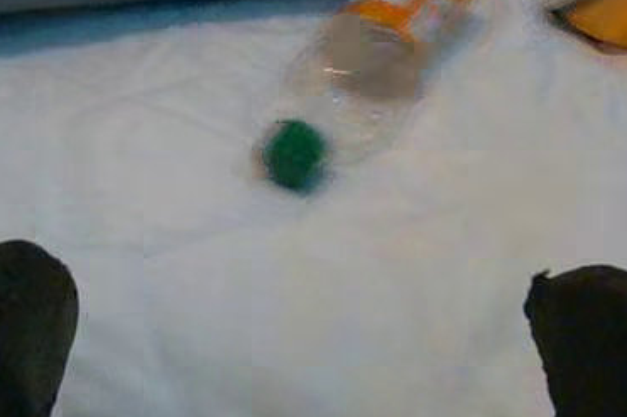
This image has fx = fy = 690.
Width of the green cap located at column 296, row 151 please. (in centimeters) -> 3.0 cm
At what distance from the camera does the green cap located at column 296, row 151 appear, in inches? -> 12.4 in
